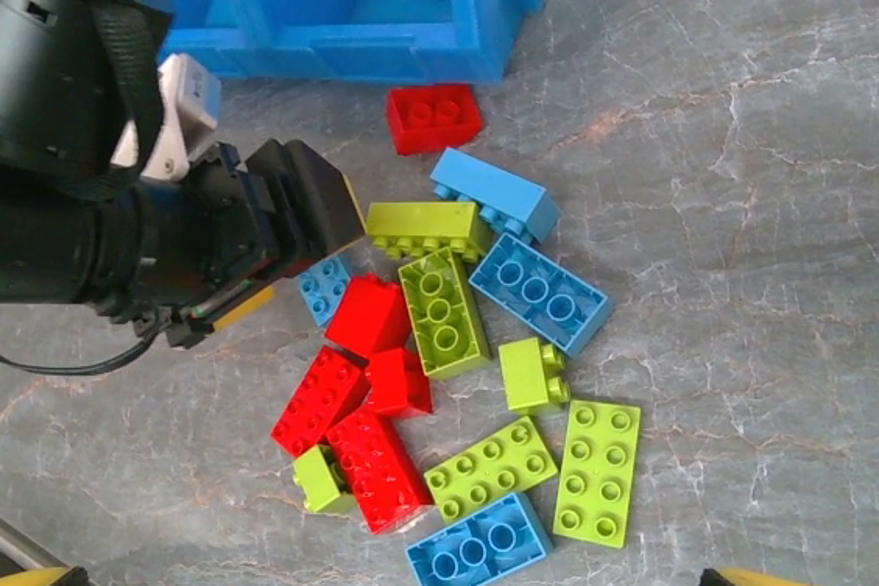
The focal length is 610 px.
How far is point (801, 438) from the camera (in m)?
0.252
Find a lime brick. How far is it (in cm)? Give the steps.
Location: (603, 430)
Endpoints: (588, 539), (606, 403)
Apparent size = sqrt((606 - 588)^2 + (539 - 403)^2) = 137 px
Real size: about 6.2 cm
Distance from the camera = focal length * real size / apparent size = 610 * 6.2 / 137 = 27.6 cm
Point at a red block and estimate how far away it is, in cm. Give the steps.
Location: (332, 388)
Endpoints: (293, 456), (349, 361)
Apparent size = sqrt((349 - 293)^2 + (456 - 361)^2) = 110 px
Real size: about 6.3 cm
Distance from the camera = focal length * real size / apparent size = 610 * 6.3 / 110 = 34.9 cm
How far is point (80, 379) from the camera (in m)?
0.486
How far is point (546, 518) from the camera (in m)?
0.294
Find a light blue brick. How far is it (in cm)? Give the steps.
Location: (519, 208)
Endpoints: (433, 171), (556, 225)
Apparent size = sqrt((556 - 433)^2 + (225 - 171)^2) = 134 px
Real size: about 7.1 cm
Distance from the camera = focal length * real size / apparent size = 610 * 7.1 / 134 = 32.3 cm
